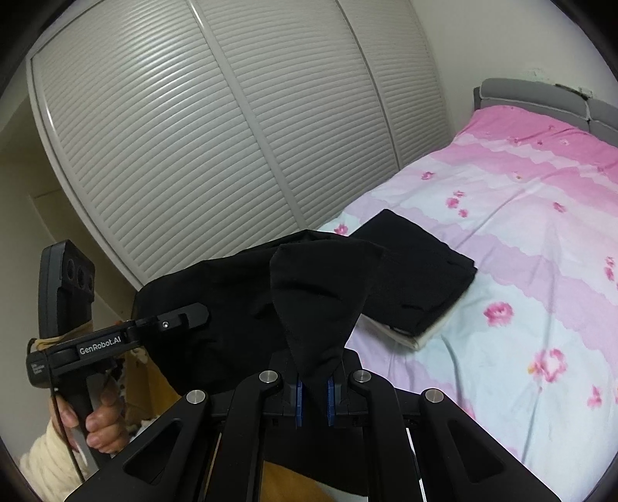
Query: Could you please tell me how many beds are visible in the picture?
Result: One bed
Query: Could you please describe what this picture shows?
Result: A gripper is holding a piece of black fabric in a bedroom, with a folded dark cloth on a pink and white floral bedspread and a large slatted wardrobe alongside.
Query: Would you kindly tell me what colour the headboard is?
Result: Grey
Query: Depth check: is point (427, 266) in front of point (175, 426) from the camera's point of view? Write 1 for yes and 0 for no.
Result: 0
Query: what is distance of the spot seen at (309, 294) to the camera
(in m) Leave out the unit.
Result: 0.094
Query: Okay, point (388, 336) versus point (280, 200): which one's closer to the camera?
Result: point (388, 336)
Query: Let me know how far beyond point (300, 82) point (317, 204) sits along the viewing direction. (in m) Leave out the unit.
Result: 0.384
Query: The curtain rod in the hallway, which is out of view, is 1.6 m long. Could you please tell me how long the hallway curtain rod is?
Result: The hallway curtain rod is 1.6 m long.
